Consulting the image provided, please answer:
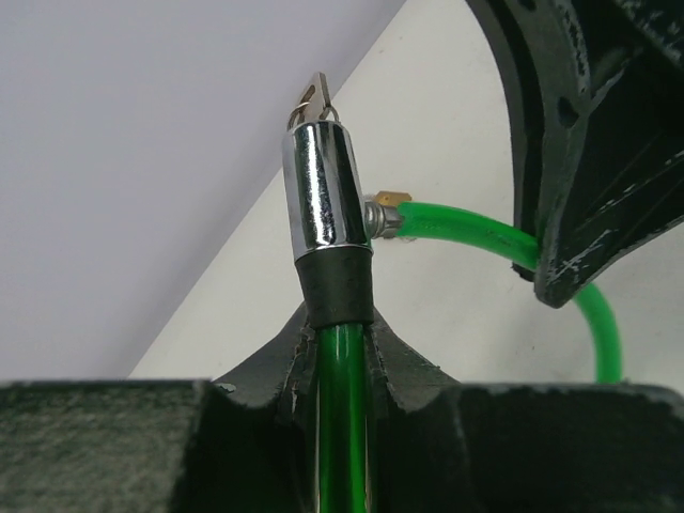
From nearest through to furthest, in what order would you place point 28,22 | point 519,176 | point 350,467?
1. point 350,467
2. point 519,176
3. point 28,22

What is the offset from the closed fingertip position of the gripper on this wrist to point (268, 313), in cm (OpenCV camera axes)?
(-8.7, 4.4, 34.7)

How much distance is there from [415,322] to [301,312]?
0.253m

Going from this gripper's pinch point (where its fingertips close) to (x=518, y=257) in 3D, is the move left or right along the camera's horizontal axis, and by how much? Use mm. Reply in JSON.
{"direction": "right", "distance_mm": 65}

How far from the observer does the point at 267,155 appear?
2.187ft

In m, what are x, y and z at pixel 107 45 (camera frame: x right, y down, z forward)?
(-0.287, -0.263, 0.505)

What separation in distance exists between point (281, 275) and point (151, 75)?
314 millimetres

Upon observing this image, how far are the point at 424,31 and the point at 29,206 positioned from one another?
22.54 inches

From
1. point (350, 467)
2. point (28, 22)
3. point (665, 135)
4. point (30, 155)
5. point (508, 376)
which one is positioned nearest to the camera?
point (350, 467)

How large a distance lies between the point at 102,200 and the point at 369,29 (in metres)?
0.489

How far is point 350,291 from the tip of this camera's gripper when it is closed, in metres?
0.046

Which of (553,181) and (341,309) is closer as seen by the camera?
(341,309)

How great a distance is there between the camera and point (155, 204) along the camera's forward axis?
60.1 cm

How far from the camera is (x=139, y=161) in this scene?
57.0 cm

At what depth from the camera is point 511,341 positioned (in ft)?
1.000

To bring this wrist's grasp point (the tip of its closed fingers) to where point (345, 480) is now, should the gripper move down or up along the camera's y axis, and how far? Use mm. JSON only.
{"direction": "down", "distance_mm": 35}

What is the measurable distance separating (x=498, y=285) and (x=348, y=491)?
0.869 ft

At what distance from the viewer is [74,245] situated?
0.562m

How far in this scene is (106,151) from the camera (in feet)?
1.786

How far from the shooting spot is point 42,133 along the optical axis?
1.644 ft

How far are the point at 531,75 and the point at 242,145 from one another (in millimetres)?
564

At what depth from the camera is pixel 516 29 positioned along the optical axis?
123mm

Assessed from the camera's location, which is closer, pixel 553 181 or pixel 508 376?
pixel 553 181

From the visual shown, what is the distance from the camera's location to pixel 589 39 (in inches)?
3.95

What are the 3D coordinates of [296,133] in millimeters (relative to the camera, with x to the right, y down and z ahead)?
(-12, -34, 112)

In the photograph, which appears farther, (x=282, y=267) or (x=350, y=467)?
(x=282, y=267)

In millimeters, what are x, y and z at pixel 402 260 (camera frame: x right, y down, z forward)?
(58, -1, 407)
